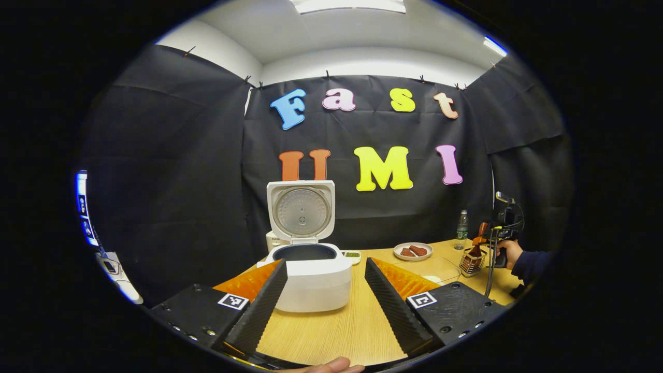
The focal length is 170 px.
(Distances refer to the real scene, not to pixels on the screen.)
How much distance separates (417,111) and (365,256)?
3.813ft

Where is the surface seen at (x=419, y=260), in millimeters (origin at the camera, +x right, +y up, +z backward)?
(410, -372, -620)

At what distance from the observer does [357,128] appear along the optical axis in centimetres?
102.5

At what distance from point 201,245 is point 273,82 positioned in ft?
4.88

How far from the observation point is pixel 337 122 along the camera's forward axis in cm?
103.3

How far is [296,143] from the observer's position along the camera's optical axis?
1.05 meters

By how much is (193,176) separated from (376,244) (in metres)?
1.16

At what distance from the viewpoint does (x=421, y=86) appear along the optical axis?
0.96 metres

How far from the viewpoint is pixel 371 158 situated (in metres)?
1.02

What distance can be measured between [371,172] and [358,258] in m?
0.58

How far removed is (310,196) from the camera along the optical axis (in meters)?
0.57

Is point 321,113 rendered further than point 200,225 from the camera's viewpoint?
Yes

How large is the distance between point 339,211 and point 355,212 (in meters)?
0.10

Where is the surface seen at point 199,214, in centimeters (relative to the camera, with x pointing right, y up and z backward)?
(-71.0, -15.5, -67.9)

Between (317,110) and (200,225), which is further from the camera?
(317,110)

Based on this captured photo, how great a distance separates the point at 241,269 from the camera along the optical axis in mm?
878

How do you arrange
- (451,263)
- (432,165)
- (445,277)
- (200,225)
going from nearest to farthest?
(445,277) → (451,263) → (200,225) → (432,165)

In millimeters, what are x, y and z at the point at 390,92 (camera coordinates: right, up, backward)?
(456, 836, -990)

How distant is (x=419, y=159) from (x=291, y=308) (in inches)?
43.83

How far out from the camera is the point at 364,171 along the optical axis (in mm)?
1014

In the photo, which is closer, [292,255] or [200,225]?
[292,255]

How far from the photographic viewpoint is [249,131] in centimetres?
101.6

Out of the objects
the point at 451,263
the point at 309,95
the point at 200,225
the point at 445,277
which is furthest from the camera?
the point at 309,95
